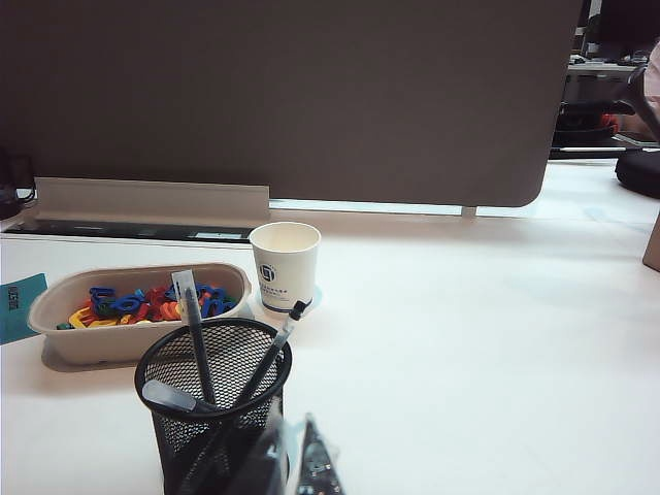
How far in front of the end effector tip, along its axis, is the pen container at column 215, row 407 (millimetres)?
118 millimetres.
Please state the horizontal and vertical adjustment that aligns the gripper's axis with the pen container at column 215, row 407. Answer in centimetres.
Left 6.3 centimetres; down 13.8 centimetres.
